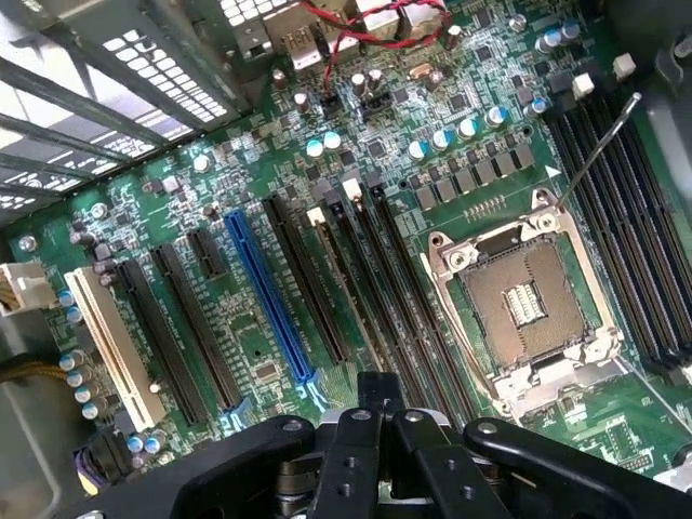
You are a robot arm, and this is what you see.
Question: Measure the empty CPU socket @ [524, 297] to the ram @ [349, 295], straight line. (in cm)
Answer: roughly 8.9cm

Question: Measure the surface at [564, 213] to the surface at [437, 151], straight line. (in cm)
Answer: roughly 7.1cm

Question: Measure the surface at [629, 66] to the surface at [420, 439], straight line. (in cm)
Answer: roughly 19.2cm

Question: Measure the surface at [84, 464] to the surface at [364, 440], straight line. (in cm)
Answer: roughly 16.8cm

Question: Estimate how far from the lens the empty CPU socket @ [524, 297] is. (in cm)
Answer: roughly 21.5cm

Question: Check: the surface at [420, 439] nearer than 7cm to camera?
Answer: no

